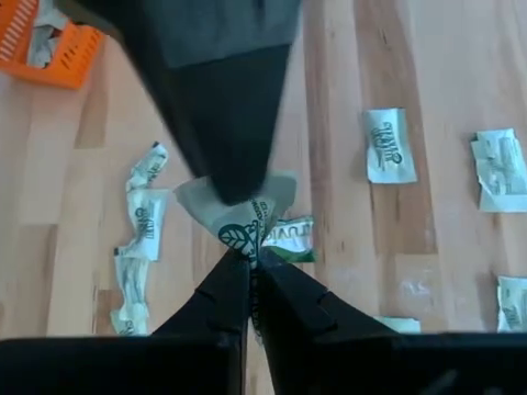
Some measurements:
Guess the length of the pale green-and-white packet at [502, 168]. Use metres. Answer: About 0.060 m.
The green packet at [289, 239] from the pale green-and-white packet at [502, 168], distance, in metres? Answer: About 0.162 m.
